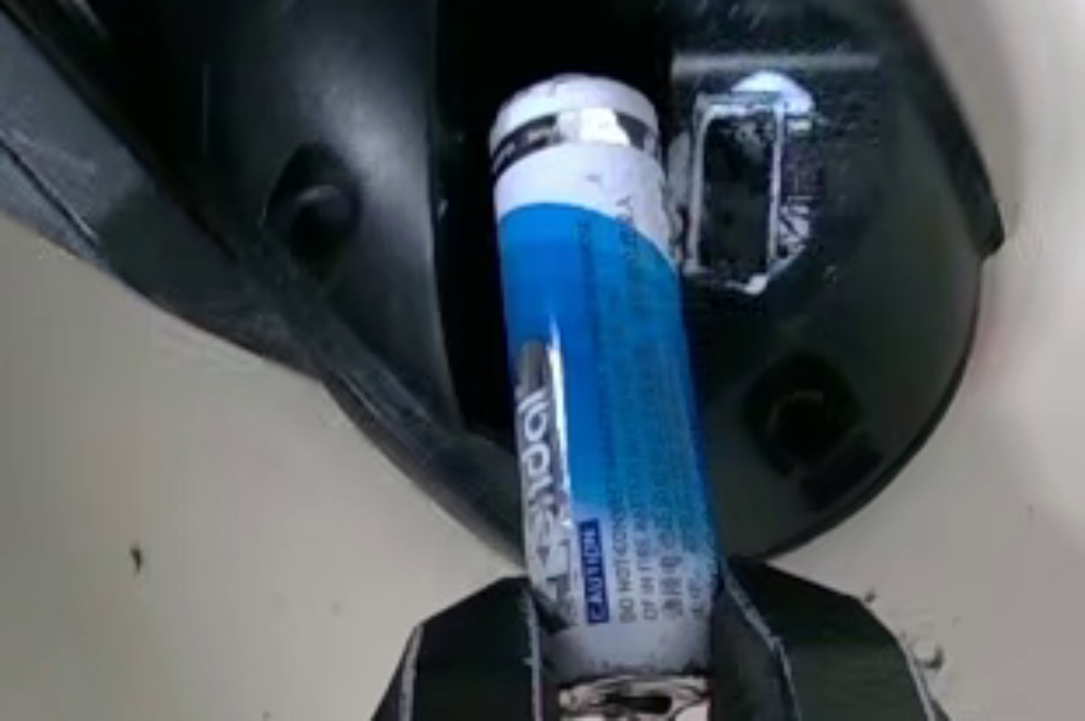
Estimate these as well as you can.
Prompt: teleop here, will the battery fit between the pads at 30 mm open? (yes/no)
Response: yes

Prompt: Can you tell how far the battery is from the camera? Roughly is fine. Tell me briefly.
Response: 93 mm from the camera.

